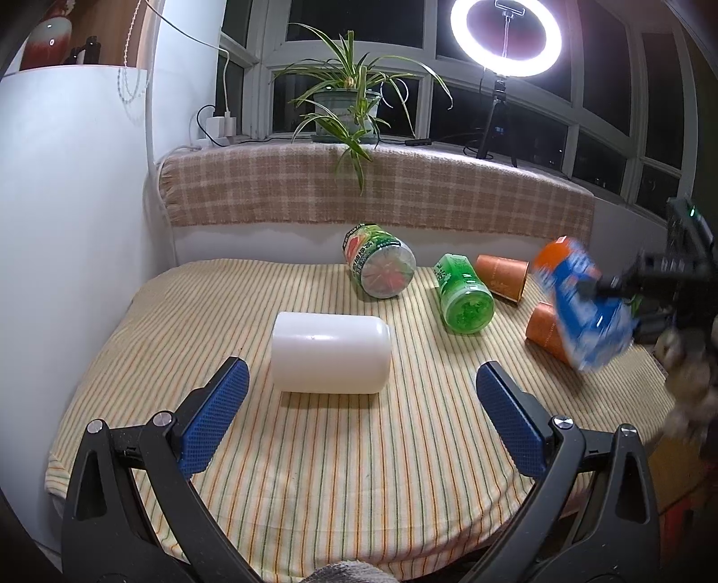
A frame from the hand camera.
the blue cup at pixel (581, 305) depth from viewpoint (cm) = 17.1
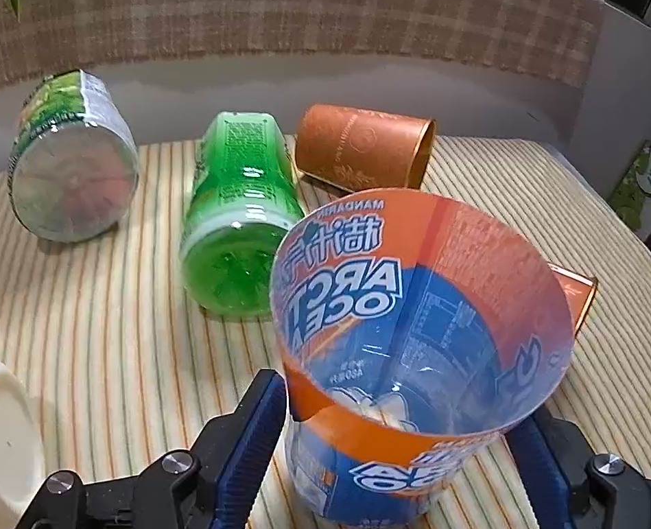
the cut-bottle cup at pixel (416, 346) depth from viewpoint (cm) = 13.5
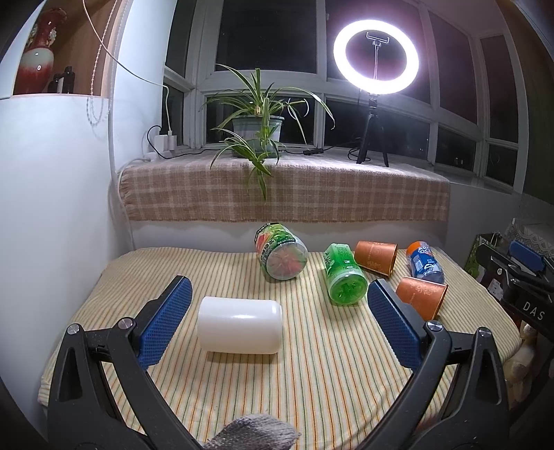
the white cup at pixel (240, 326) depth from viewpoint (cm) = 21.1
